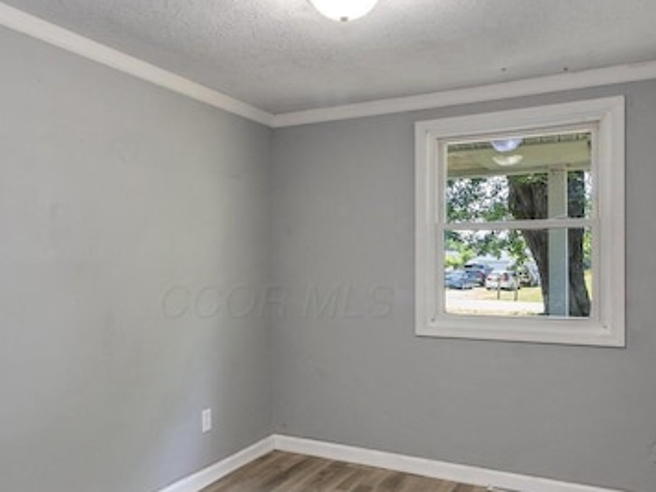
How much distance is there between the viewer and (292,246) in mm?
4030

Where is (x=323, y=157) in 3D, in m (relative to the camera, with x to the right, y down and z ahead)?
(-0.04, -0.58, 3.99)

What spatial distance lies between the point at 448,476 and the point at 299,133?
2401mm

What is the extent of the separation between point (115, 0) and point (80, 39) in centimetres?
41

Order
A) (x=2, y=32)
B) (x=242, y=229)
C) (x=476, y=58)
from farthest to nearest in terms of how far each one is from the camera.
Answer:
(x=242, y=229) > (x=476, y=58) > (x=2, y=32)

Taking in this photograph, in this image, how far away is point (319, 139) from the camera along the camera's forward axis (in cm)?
400

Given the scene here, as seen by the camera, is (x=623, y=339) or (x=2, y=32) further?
(x=623, y=339)

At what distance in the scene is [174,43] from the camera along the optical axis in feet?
8.98

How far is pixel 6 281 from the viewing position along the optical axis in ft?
7.36

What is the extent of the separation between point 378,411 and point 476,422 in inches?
23.8

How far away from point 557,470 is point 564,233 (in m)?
1.33

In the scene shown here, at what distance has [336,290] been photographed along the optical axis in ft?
12.8

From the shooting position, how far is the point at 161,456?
2.99 m

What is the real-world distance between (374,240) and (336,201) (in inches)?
14.7

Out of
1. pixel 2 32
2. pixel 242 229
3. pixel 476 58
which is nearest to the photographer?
pixel 2 32

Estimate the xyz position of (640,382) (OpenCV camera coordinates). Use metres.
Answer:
(1.62, 0.72, 3.17)

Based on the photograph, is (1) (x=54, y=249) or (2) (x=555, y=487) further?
(2) (x=555, y=487)

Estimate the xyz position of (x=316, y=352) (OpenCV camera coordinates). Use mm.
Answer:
(-88, 727, 3930)

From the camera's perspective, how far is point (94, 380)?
2.61 meters

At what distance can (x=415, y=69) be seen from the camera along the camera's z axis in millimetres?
3210

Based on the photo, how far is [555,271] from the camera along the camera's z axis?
11.4 feet

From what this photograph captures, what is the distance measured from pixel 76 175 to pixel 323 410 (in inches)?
87.7

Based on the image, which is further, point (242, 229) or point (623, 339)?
point (242, 229)
